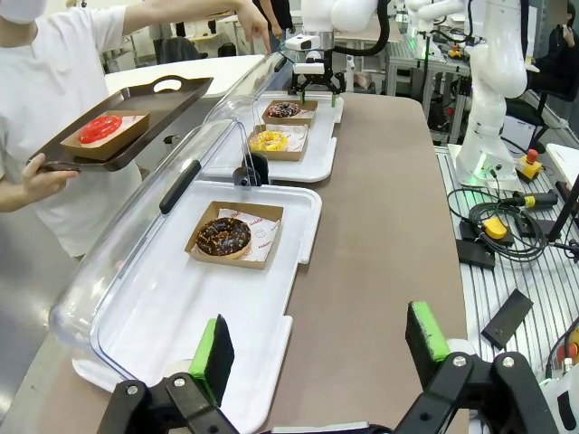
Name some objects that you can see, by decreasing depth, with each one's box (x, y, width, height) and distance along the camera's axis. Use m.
1. brown cardboard tray: [262, 99, 56, 27], 0.938 m
2. chocolate donut: [268, 102, 33, 16], 0.884 m
3. yellow donut: [250, 131, 38, 21], 0.760 m
4. brown cardboard tray: [248, 125, 61, 37], 0.732 m
5. white plastic tray: [202, 92, 142, 91], 0.714 m
6. brown cardboard tray: [185, 202, 98, 67], 0.587 m
7. chocolate donut: [196, 218, 55, 41], 0.539 m
8. red donut: [80, 116, 42, 29], 0.485 m
9. white plastic tray: [74, 181, 247, 252], 0.463 m
10. brown cardboard tray: [62, 110, 87, 51], 0.462 m
11. clear plastic cover: [49, 53, 233, 300], 0.273 m

